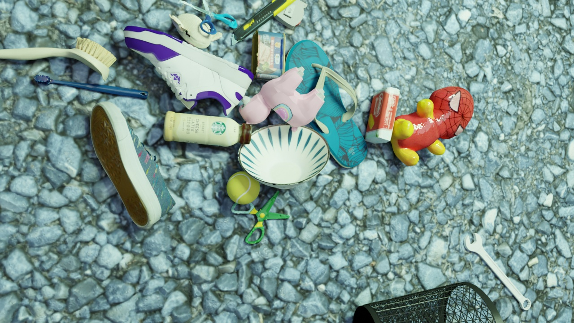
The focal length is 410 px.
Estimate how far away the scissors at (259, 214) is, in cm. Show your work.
Opposite edges: (231, 210), (279, 190)
Real size across the view ≈ 10.7 cm
Size in the image = sqrt((279 - 231)^2 + (210 - 190)^2) = 52 px
Depth = focal length * real size / size in the image = 410 * 10.7 / 52 = 84.4 cm
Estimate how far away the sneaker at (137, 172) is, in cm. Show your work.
Opposite edges: (95, 105), (159, 219)
Real size across the view ≈ 23.9 cm
Size in the image = sqrt((159 - 95)^2 + (219 - 105)^2) = 131 px
Depth = focal length * real size / size in the image = 410 * 23.9 / 131 = 74.8 cm
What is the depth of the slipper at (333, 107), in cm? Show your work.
Opposite edges: (301, 40), (354, 166)
Real size across the view ≈ 29.1 cm
Size in the image = sqrt((354 - 301)^2 + (166 - 40)^2) = 137 px
Depth = focal length * real size / size in the image = 410 * 29.1 / 137 = 87.1 cm
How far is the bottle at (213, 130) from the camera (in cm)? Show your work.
Opposite edges: (163, 125), (250, 133)
Real size across the view ≈ 16.7 cm
Size in the image = sqrt((250 - 163)^2 + (133 - 125)^2) = 87 px
Depth = focal length * real size / size in the image = 410 * 16.7 / 87 = 78.7 cm
